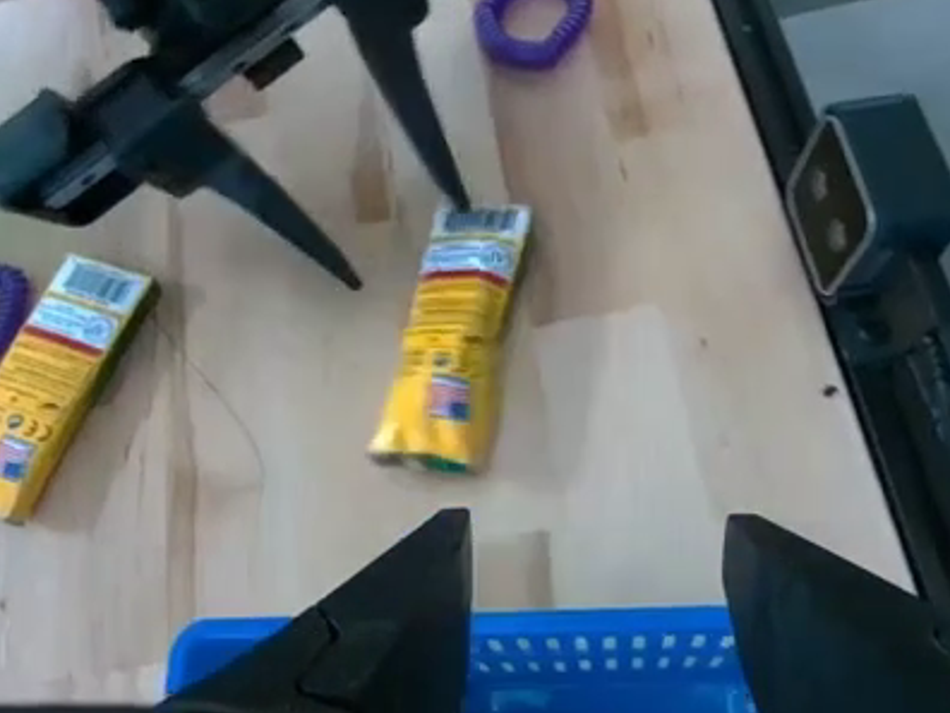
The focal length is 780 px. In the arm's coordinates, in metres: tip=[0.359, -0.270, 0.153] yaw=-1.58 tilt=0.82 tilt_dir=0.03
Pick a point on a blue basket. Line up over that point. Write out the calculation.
Blue basket: at (543, 668)
Where the gripper would land: (579, 686)
Offset right in the picture ≈ -0.010 m
Offset up in the picture ≈ 0.004 m
Picture right, in the arm's axes = (cos(yaw), sin(yaw)) = (cos(-1.58), sin(-1.58)) = (-0.009, -1.000)
Picture up, in the arm's axes = (-sin(yaw), cos(yaw)) = (1.000, -0.009)
Move = offset right × picture right + offset up × picture up = -0.010 × (-0.009, -1.000) + 0.004 × (1.000, -0.009) = (0.004, 0.010) m
New position = tip + move = (0.359, -0.270) + (0.004, 0.010) = (0.363, -0.260) m
Distance to move = √(0.004² + 0.010²) = 0.011 m
Lined up already (within 0.02 m)? 0.011 < 0.02, so yes
